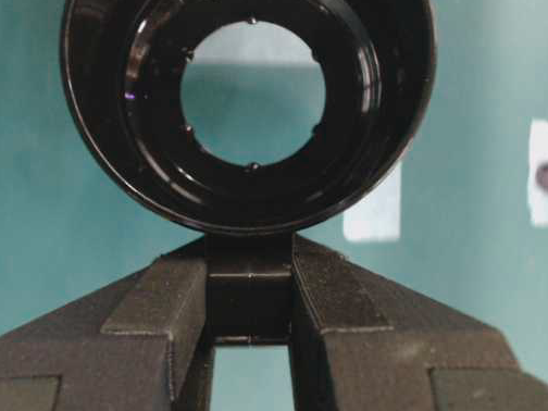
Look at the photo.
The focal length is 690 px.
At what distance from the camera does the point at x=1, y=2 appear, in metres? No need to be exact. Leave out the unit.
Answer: 0.22
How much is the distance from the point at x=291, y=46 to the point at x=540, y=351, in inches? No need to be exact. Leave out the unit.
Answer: 5
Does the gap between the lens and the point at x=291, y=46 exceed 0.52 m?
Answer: No.
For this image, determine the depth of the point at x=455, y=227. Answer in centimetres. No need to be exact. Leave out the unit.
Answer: 22
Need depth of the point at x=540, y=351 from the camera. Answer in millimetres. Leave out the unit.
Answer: 215
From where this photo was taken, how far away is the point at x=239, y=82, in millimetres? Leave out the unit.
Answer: 221
